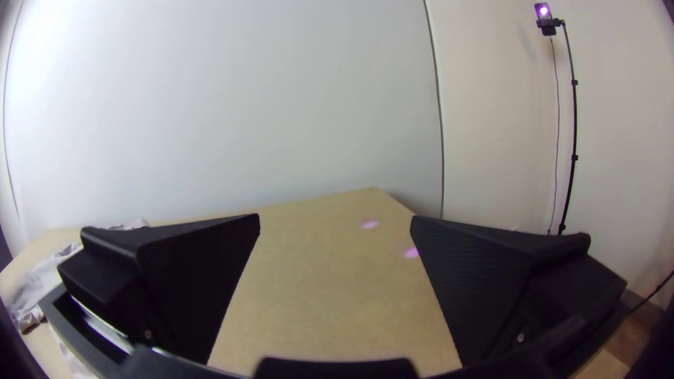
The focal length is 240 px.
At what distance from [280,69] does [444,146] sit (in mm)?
519

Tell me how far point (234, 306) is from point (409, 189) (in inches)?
22.73

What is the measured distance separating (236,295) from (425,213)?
0.627m

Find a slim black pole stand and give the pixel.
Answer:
[573,126]

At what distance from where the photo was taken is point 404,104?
0.638 m

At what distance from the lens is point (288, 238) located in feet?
1.289

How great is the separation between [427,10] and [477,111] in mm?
369

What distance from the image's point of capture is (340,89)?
1.913ft

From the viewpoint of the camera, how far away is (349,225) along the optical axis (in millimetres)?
415

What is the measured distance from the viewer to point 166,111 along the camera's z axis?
18.61 inches

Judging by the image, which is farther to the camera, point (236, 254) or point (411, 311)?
point (411, 311)

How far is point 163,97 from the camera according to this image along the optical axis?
46.3 cm

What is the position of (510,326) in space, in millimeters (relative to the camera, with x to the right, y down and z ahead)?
(45, 43, 38)

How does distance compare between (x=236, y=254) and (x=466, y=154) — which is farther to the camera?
(x=466, y=154)

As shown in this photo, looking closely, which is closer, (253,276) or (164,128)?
(253,276)

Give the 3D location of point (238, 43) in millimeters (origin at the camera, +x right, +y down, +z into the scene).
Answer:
(-230, -276, 490)

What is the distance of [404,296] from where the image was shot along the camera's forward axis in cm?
23.0

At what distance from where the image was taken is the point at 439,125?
0.682 meters
